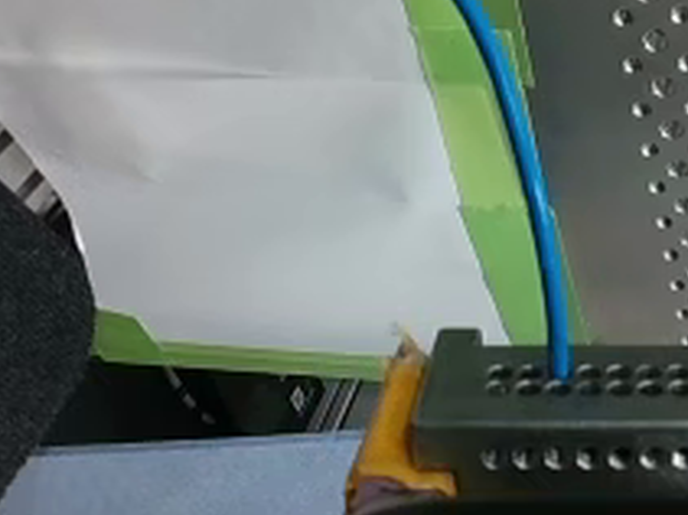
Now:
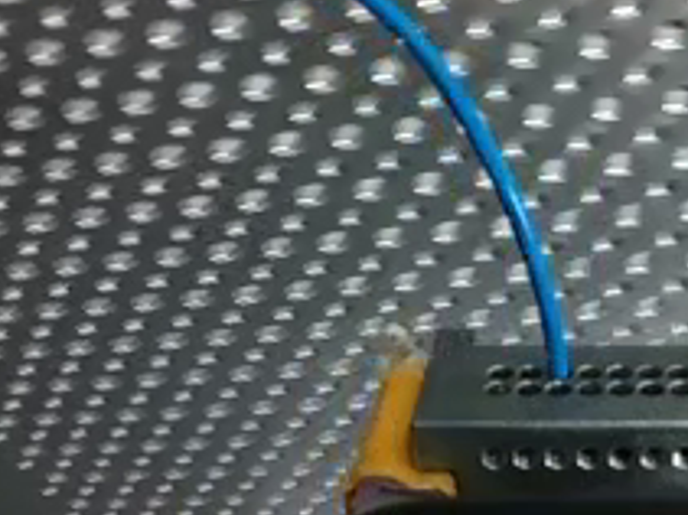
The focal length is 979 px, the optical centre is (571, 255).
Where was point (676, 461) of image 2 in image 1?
moved
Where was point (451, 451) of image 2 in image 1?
on the gripper
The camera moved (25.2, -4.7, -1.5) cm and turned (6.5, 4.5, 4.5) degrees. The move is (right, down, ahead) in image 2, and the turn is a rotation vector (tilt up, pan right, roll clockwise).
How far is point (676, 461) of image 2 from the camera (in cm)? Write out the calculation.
Same point in image 1: it moved, so can't triangulate
Depth ≈ 11.4 cm
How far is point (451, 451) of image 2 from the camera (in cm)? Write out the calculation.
Same point in image 1: it moves with the camera, so can't triangulate
Depth ≈ 11.3 cm
